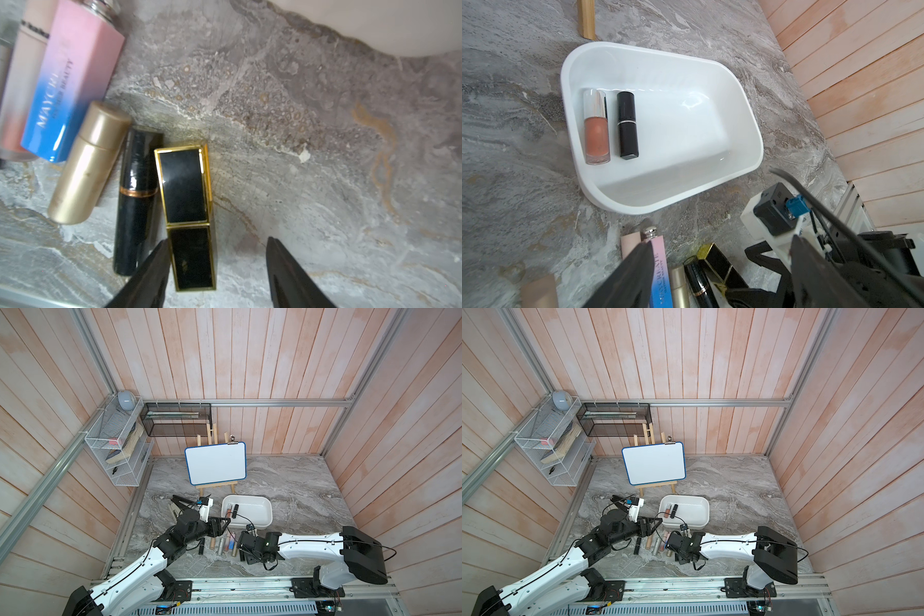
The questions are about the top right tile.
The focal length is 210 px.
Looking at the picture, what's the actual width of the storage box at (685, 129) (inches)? 6.4 inches
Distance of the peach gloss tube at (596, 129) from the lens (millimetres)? 216 millimetres
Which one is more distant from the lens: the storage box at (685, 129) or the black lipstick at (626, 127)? the storage box
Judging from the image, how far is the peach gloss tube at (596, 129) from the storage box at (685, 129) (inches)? 4.9 inches
